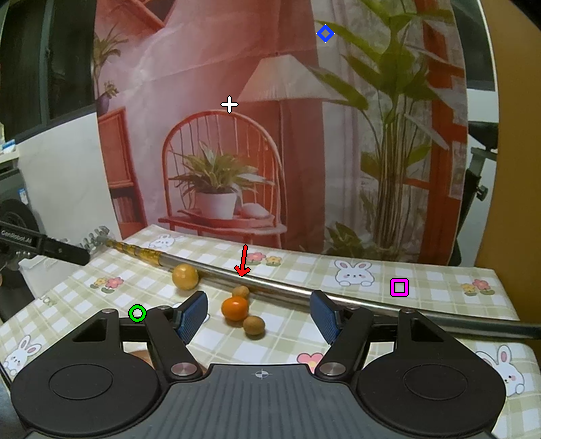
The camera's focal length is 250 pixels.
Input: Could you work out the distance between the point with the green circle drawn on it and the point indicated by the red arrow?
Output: 19.5 centimeters
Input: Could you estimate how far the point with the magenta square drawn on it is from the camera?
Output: 38.9 centimeters
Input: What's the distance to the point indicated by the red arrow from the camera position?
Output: 42.3 centimeters
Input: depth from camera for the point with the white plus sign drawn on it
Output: 62.8 centimeters
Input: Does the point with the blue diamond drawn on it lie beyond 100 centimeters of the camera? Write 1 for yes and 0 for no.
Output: 0
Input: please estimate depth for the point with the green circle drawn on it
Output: 38.2 centimeters
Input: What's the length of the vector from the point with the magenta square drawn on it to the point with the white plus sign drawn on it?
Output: 61.1 centimeters
